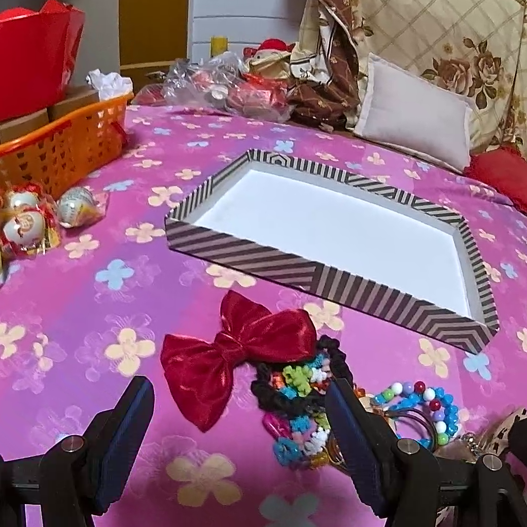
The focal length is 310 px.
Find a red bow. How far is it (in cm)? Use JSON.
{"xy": [198, 369], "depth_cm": 19.9}
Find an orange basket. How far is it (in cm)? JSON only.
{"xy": [55, 156], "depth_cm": 33.6}
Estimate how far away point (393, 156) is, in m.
0.569
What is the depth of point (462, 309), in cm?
26.8
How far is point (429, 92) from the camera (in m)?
0.714
